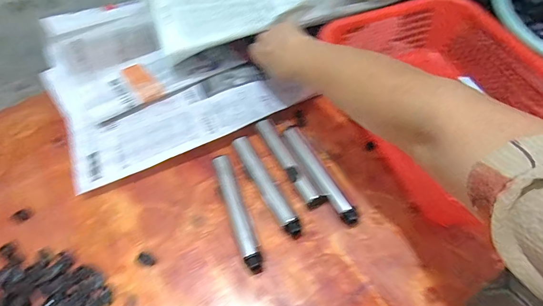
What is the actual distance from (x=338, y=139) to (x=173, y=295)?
0.949ft

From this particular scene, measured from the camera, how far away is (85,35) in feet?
1.689

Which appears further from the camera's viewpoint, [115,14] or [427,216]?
[115,14]

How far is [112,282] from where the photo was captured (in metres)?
0.394

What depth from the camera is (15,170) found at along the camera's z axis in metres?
0.484

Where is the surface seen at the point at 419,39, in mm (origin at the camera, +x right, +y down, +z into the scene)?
(250, -191, 590)

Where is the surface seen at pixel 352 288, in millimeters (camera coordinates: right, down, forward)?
(89, 150, 386)

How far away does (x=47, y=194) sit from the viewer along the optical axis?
0.464 metres

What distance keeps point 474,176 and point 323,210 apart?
224 millimetres

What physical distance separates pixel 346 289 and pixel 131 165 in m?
0.314

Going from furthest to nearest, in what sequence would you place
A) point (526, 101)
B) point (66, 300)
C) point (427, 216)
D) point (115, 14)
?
1. point (115, 14)
2. point (526, 101)
3. point (427, 216)
4. point (66, 300)

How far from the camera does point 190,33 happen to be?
0.542 metres

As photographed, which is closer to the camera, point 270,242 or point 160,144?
point 270,242

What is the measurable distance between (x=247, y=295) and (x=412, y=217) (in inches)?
8.77

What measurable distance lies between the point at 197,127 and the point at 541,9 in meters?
0.553

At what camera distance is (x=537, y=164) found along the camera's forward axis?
0.649 ft

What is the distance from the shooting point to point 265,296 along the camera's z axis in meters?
0.383

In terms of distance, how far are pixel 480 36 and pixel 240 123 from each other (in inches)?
14.77

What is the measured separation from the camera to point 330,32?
528 millimetres

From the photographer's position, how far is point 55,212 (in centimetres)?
44.8

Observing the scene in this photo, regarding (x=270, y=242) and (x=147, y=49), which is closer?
(x=270, y=242)

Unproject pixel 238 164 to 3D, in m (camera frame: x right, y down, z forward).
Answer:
(-0.046, 0.015, 0.481)

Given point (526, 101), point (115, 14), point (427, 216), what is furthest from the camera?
point (115, 14)
